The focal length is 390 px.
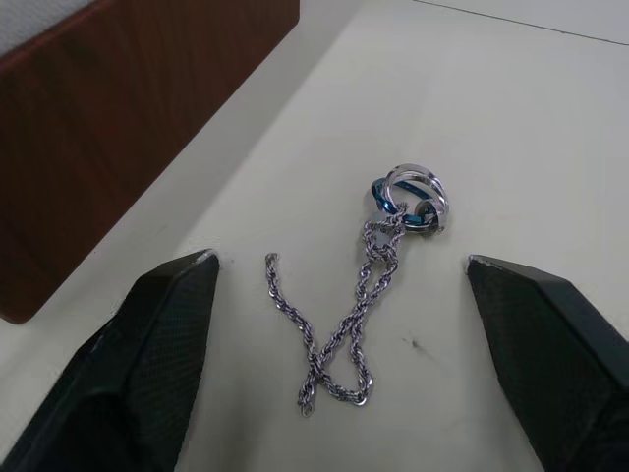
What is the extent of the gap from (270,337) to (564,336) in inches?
2.34

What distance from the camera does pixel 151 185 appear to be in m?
0.12

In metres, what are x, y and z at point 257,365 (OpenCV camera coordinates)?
(-0.013, 0.029, 0.087)

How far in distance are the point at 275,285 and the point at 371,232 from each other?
3.0cm

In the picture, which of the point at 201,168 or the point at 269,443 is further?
the point at 201,168

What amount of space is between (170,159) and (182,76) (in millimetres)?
26

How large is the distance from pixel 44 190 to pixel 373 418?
88mm

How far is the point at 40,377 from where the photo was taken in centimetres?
8.5

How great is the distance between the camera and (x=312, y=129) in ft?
0.44

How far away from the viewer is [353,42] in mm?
171

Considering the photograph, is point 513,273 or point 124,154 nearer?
point 513,273

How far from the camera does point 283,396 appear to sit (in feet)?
0.27

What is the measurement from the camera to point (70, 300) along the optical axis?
0.10 meters

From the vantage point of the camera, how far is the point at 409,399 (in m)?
0.08

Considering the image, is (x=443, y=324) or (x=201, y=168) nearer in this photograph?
(x=443, y=324)

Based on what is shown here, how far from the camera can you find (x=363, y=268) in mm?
101

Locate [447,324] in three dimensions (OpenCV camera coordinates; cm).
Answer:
(3.3, 2.2, 9.3)

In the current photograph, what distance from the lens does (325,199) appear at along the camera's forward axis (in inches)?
4.56

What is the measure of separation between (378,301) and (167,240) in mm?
60

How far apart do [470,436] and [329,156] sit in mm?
87

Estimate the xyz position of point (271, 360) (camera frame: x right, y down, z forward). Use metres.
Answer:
(-0.009, 0.028, 0.088)
